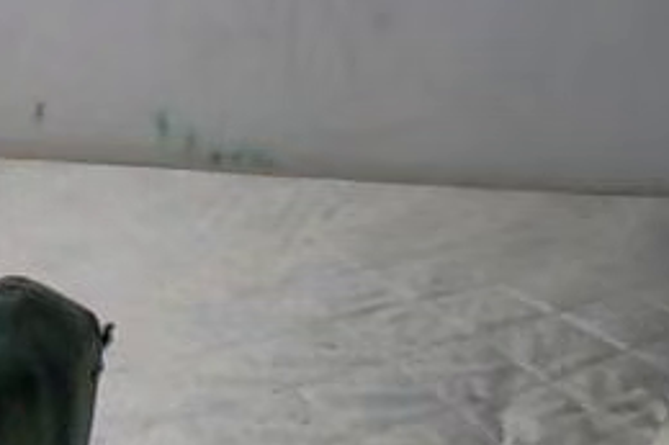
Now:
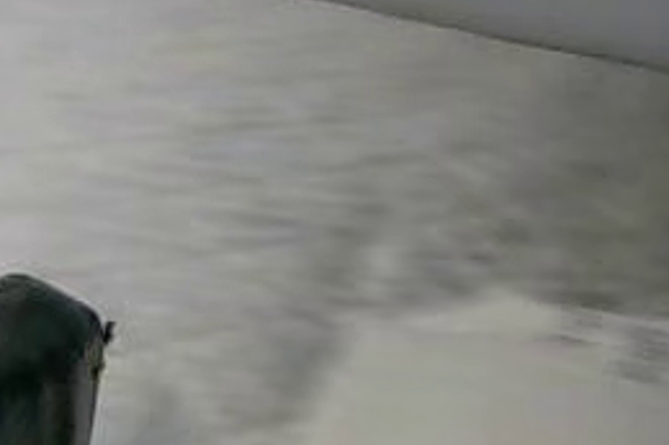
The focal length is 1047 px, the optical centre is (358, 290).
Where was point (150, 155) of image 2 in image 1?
[273, 352]
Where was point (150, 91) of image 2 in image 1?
[262, 292]
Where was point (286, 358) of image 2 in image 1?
out of view
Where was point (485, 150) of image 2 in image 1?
[598, 300]
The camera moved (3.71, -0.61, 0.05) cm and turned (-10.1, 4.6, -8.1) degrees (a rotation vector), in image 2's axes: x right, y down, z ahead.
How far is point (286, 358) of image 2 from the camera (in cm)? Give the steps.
Same point in image 1: out of view, so can't triangulate
Estimated depth ~ 70.1 cm
